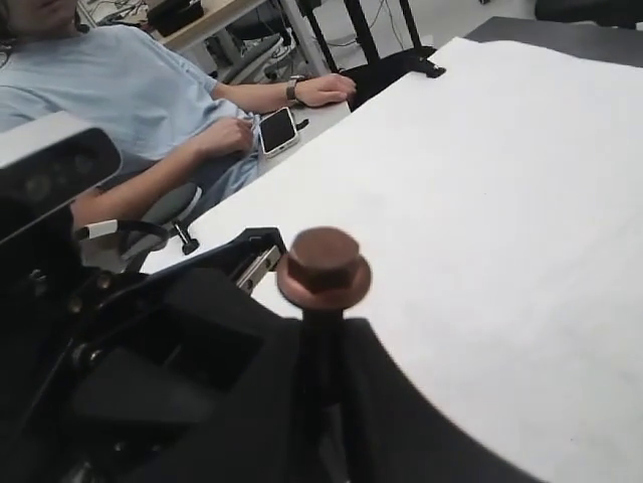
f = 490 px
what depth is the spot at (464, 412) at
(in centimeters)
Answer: I'd estimate 32.1 centimeters.
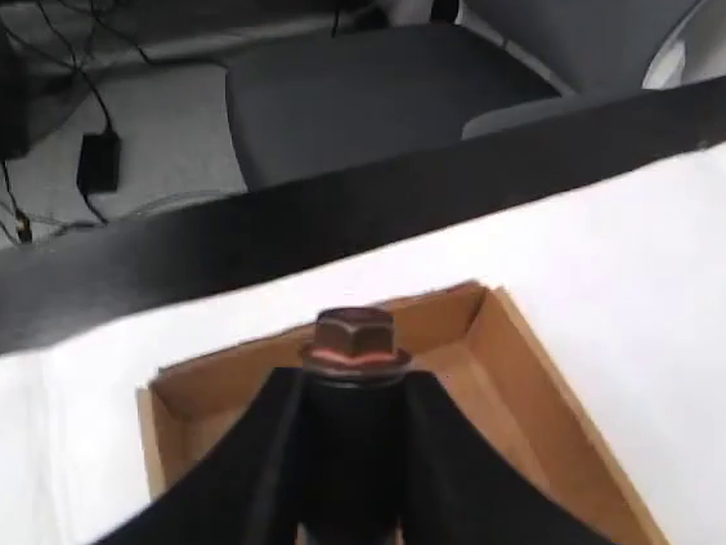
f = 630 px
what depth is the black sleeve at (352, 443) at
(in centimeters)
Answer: I'd estimate 10.4 centimeters.
